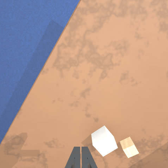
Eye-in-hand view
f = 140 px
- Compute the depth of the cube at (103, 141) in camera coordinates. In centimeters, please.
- Approximately 23.8 centimetres.
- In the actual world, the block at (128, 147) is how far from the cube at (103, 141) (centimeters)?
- Approximately 5.3 centimetres.
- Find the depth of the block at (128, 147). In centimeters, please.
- Approximately 25.4 centimetres.
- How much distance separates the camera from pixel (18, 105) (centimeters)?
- Approximately 122.4 centimetres.
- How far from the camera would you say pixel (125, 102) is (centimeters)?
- Approximately 25.2 centimetres.
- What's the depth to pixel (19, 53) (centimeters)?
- Approximately 109.2 centimetres.
